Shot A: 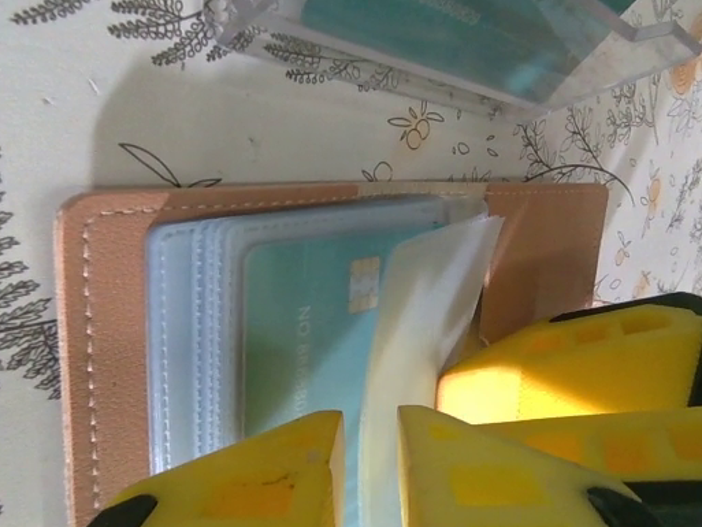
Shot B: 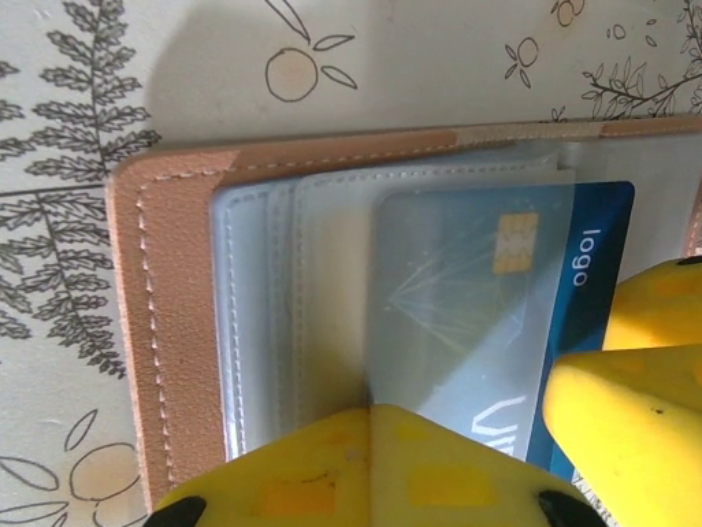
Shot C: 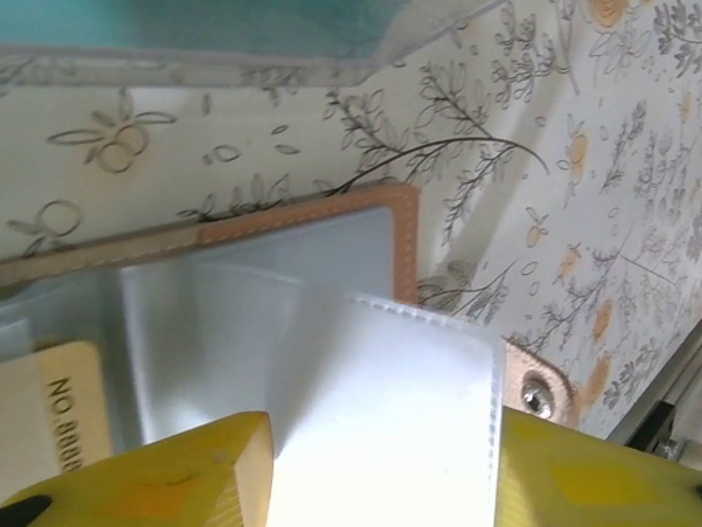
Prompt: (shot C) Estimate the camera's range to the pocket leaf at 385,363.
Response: 83 mm

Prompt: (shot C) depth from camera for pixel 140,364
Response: 91 mm

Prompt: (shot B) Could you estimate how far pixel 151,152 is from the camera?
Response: 71 mm

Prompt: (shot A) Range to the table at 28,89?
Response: 73 mm

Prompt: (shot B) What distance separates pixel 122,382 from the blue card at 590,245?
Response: 90 mm

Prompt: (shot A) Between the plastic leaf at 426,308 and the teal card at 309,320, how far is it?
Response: 35 mm

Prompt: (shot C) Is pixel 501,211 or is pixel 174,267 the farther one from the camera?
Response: pixel 501,211

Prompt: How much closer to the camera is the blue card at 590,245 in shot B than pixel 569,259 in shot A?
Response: 62 mm

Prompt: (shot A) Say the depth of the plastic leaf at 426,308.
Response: 123 mm

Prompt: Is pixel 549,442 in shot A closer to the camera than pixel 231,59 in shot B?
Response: no

